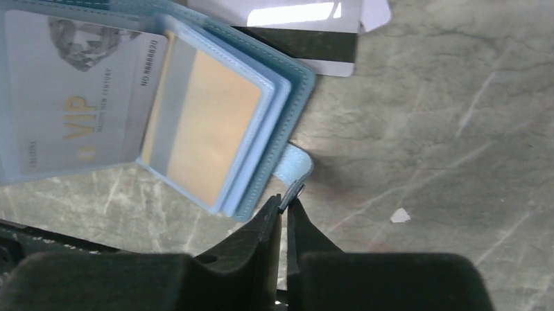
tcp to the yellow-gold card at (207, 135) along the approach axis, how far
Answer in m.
about 0.033m
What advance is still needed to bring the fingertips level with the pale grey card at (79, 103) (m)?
about 0.029m
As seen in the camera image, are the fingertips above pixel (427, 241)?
yes
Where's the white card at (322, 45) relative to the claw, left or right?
right
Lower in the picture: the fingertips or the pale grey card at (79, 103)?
the fingertips
